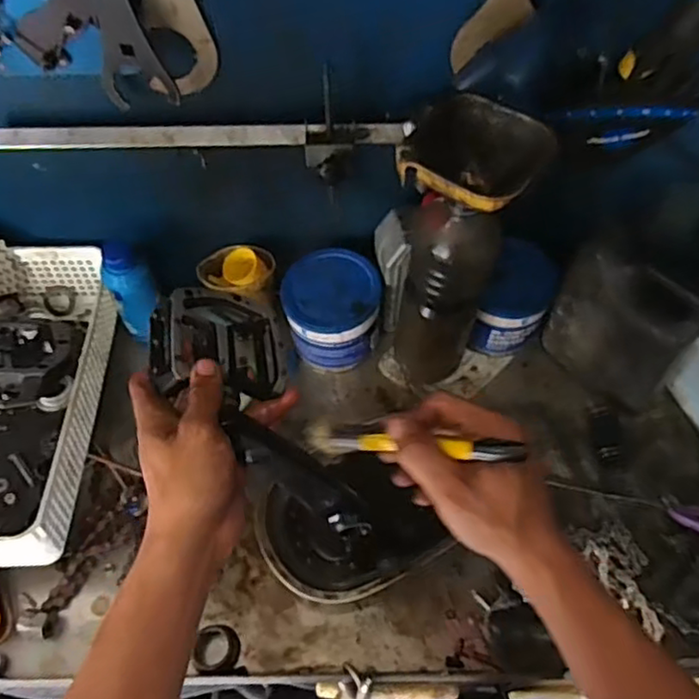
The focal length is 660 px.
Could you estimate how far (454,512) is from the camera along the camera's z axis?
0.425m

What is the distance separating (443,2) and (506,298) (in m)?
0.307

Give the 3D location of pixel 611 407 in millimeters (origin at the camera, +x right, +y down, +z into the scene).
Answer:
(277, 60, 699)

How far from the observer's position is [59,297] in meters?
0.762

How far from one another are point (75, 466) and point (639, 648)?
0.491 meters

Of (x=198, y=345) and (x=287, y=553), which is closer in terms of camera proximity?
(x=198, y=345)

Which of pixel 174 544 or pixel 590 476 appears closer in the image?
pixel 174 544

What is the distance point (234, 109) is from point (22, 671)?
1.792 feet

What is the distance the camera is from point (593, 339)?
2.176 ft

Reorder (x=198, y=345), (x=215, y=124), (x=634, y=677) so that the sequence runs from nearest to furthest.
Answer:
(x=634, y=677) < (x=198, y=345) < (x=215, y=124)

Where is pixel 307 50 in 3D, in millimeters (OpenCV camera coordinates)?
(-36, -255, 560)

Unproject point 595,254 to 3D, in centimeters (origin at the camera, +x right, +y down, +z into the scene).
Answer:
(22.7, -8.8, 60.8)

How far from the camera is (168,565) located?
39.3cm

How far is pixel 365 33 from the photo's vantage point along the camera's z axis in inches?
21.37

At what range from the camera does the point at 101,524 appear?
2.157ft

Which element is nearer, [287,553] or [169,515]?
[169,515]

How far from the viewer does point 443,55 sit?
537 mm

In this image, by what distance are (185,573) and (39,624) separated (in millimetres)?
296

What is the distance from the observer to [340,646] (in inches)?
23.22

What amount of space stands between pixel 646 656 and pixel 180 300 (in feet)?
1.275

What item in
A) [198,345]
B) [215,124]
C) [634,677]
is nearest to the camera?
[634,677]

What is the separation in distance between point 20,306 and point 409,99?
49.2cm

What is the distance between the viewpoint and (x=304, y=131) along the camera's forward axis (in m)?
0.582
